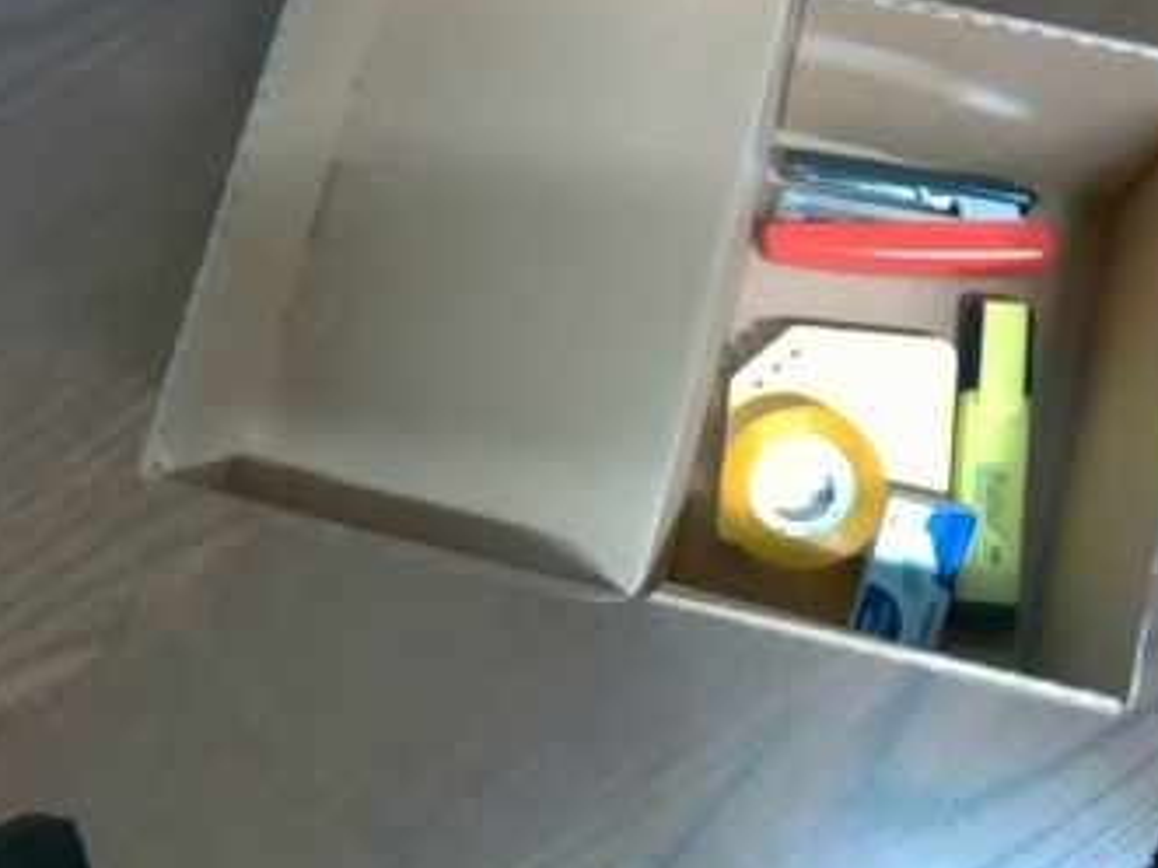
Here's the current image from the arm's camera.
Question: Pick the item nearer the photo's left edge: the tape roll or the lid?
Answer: the lid

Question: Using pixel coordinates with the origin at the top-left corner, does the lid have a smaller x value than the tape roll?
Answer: yes

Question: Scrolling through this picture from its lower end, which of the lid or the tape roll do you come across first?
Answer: the tape roll

